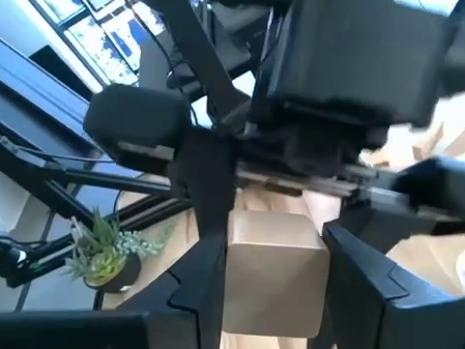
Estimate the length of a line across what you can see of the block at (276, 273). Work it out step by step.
Real size ≈ 3.8 cm
Opposite edges: (273, 336), (280, 213)
Apparent size = √((280 − 273)² + (336 − 213)²) = 123 px
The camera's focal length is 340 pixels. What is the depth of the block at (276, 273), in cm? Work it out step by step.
Depth = focal length × real size ÷ apparent size = 340 × 3.8 ÷ 123 = 10.5 cm
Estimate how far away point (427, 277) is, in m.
0.411
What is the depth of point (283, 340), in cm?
43.7
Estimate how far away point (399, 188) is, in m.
0.163
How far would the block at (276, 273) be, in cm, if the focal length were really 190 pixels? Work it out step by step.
Depth = focal length × real size ÷ apparent size = 190 × 3.8 ÷ 123 = 5.9 cm
